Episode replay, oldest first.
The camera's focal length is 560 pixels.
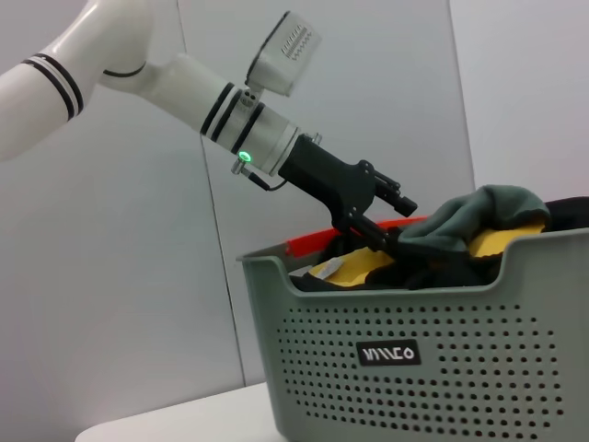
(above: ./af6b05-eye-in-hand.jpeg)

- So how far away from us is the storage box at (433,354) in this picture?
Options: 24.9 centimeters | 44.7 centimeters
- 44.7 centimeters
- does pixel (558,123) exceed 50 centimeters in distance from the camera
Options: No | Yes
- Yes
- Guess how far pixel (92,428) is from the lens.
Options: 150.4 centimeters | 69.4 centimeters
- 69.4 centimeters
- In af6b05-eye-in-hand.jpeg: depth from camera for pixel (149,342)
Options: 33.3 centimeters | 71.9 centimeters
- 71.9 centimeters
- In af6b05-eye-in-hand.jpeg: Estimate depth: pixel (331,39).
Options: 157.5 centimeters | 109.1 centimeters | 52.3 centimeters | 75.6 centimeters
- 75.6 centimeters
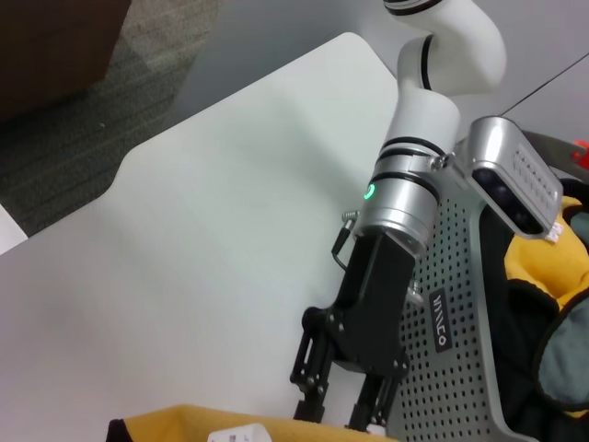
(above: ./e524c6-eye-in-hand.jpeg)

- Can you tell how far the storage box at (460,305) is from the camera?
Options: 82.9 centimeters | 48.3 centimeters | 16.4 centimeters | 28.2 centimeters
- 48.3 centimeters
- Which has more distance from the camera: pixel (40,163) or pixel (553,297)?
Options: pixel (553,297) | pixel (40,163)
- pixel (40,163)
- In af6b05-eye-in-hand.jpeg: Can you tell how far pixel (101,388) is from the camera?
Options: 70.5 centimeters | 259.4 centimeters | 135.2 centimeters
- 70.5 centimeters
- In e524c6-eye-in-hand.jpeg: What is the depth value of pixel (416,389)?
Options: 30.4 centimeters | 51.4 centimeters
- 51.4 centimeters
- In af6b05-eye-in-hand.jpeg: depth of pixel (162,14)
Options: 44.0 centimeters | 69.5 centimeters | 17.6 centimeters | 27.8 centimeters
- 69.5 centimeters
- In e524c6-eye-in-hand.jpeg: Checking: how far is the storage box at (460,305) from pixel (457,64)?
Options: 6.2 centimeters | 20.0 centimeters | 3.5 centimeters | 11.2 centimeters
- 20.0 centimeters
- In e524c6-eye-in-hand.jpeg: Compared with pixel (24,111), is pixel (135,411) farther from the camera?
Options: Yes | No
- No
